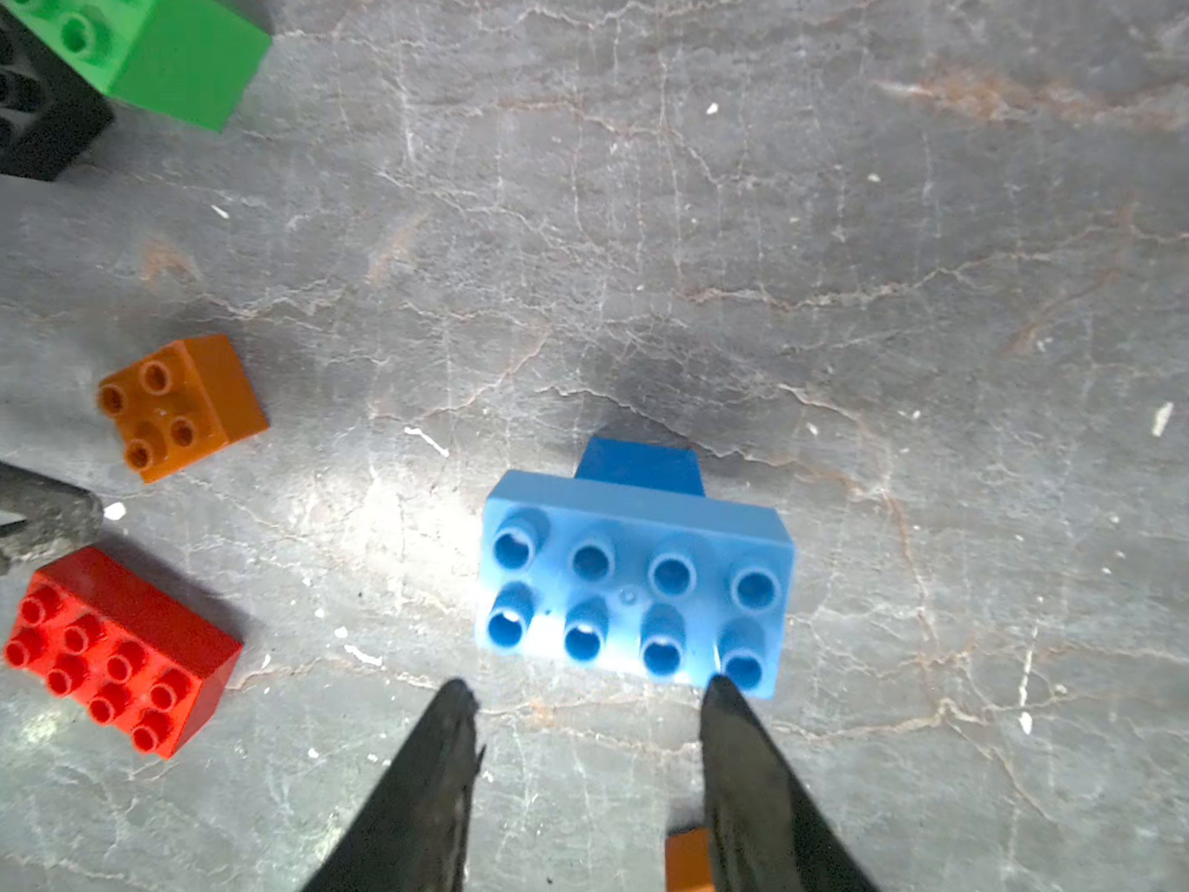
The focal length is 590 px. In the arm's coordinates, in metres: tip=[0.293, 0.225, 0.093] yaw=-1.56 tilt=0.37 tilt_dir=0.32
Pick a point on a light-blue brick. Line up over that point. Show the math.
Light-blue brick: pixel (631, 583)
Going straight down, the gripper lands at: (604, 627)
Offset right in the image ≈ 0.005 m
Offset up in the image ≈ 0.008 m
Image right, in the arm's axes = (cos(yaw), sin(yaw)) = (cos(-1.56), sin(-1.56)) = (0.011, -1.000)
Image up, in the arm's axes = (-sin(yaw), cos(yaw)) = (1.000, 0.011)
Move = offset right * image right + offset up * image up = 0.005 * (0.011, -1.000) + 0.008 * (1.000, 0.011) = (0.008, -0.005) m
New position = tip + move = (0.293, 0.225) + (0.008, -0.005) = (0.301, 0.220) m
Distance to move = sqrt(0.008^2 + (-0.005)^2) = 0.009 m
Lined up already (within 0.02 m)? 0.009 < 0.02, so yes
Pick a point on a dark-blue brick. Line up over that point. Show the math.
Dark-blue brick: pixel (640, 466)
Going straight down, the gripper lands at: (604, 627)
Offset right in the image ≈ 0.005 m
Offset up in the image ≈ 0.020 m
Image right, in the arm's axes = (cos(yaw), sin(yaw)) = (cos(-1.56), sin(-1.56)) = (0.011, -1.000)
Image up, in the arm's axes = (-sin(yaw), cos(yaw)) = (1.000, 0.011)
Move = offset right * image right + offset up * image up = 0.005 * (0.011, -1.000) + 0.020 * (1.000, 0.011) = (0.020, -0.005) m
New position = tip + move = (0.293, 0.225) + (0.020, -0.005) = (0.313, 0.220) m
Distance to move = sqrt(0.020^2 + (-0.005)^2) = 0.021 m
Lined up already (within 0.02 m)? 0.021 >= 0.02, so no
